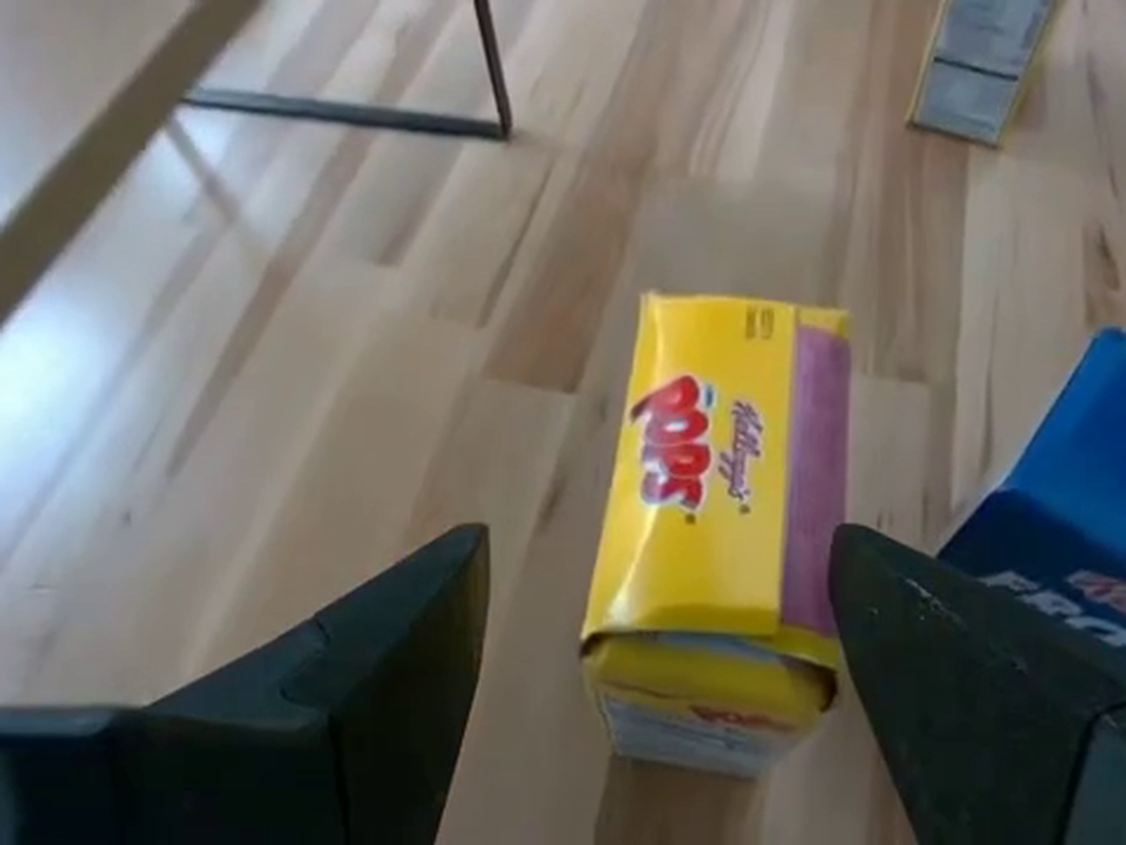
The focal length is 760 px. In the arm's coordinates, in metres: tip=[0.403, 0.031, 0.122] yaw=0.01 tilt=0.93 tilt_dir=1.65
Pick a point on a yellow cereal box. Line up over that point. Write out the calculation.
Yellow cereal box: at (718, 517)
Where the gripper would land: (671, 576)
Gap right in the picture ≈ 0.008 m
Gap up in the picture ≈ 0.009 m
Picture right, in the arm's axes = (cos(yaw), sin(yaw)) = (cos(0.01), sin(0.01)) = (1.000, 0.010)
Picture up, in the arm's axes = (-sin(yaw), cos(yaw)) = (-0.010, 1.000)
Move = gap right · picture right + gap up · picture up = 0.008 · (1.000, 0.010) + 0.009 · (-0.010, 1.000) = (0.008, 0.009) m
New position = tip + move = (0.403, 0.031) + (0.008, 0.009) = (0.411, 0.040) m
Distance to move = √(0.008² + 0.009²) = 0.012 m
Lined up before moving (within 0.02 m)? 0.012 < 0.02, so yes
